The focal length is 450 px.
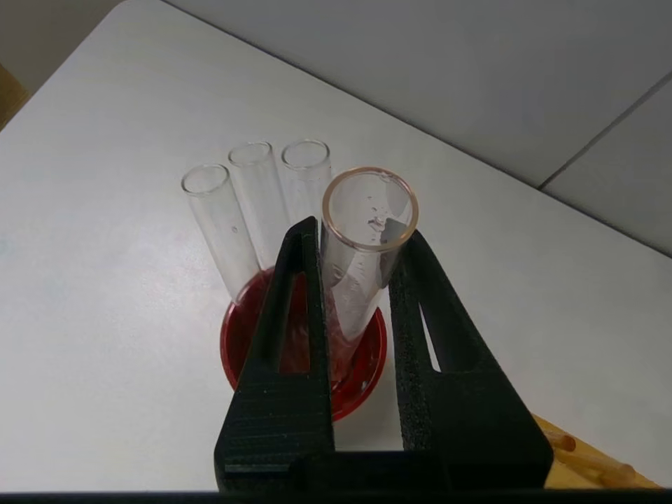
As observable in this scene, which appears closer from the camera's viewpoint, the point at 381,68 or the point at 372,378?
the point at 372,378

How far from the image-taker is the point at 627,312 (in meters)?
0.335

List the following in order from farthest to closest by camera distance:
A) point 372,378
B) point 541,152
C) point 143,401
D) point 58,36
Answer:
point 58,36 → point 541,152 → point 143,401 → point 372,378

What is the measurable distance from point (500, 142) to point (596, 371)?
6.90 inches

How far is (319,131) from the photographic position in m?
0.363

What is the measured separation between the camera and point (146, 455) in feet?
0.938

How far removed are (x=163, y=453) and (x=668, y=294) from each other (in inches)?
14.73

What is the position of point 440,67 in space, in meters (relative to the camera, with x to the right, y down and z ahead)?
(0.070, -0.124, 0.304)

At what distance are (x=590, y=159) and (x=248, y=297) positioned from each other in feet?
0.803

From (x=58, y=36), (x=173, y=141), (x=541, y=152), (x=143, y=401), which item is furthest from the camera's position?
(x=58, y=36)

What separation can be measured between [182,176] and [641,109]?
303 millimetres

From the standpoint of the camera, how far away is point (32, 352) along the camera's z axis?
0.981 ft

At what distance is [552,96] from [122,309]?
315mm

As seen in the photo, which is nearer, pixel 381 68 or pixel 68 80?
pixel 381 68

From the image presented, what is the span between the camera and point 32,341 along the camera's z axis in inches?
11.86

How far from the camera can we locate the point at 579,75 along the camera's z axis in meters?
0.258

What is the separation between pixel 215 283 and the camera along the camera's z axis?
0.320 meters

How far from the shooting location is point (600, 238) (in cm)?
35.1

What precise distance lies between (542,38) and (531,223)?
0.144 metres

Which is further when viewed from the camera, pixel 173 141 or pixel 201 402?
pixel 173 141

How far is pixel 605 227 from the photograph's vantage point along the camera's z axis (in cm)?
35.5

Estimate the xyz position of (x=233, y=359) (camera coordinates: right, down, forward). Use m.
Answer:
(-0.052, 0.054, 0.224)

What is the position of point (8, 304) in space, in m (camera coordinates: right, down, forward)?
(-0.233, 0.037, 0.308)
